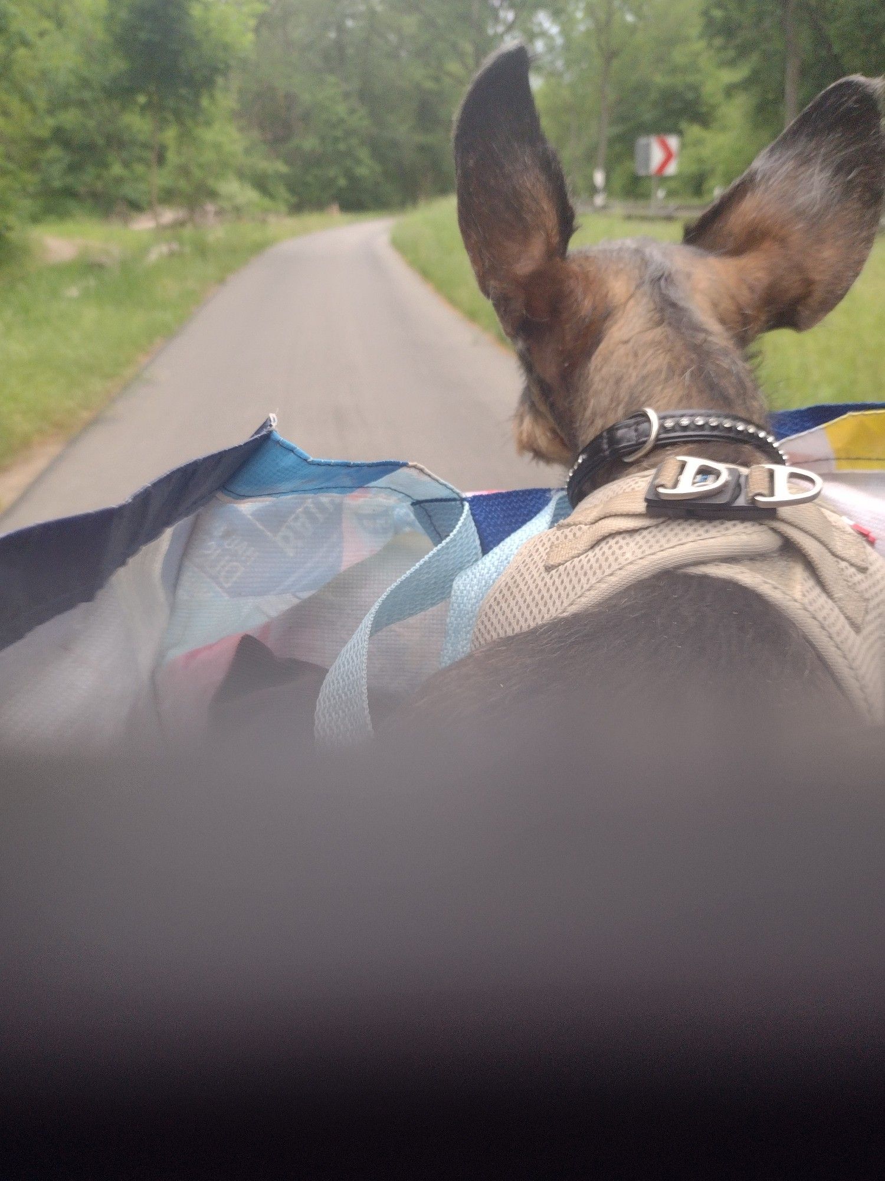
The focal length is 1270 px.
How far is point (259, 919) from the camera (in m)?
0.310
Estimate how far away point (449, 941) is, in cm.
30.9
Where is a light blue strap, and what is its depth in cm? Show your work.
Pixel: (389, 609)
Edges: (316, 739), (469, 512)
Span in the image = sqrt((469 - 316)^2 + (739 - 512)^2) = 274 px
Real span ≈ 11.1 cm
Depth = focal length * real span / span in the image = 1270 * 11.1 / 274 = 51.4 cm
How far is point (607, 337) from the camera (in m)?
0.626
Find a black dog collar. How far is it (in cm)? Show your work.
Pixel: (662, 434)
Edges: (574, 460), (763, 427)
Span in the image = sqrt((763 - 574)^2 + (460 - 427)^2) = 192 px
Real span ≈ 8.4 cm
Depth = focal length * real span / span in the image = 1270 * 8.4 / 192 = 55.6 cm
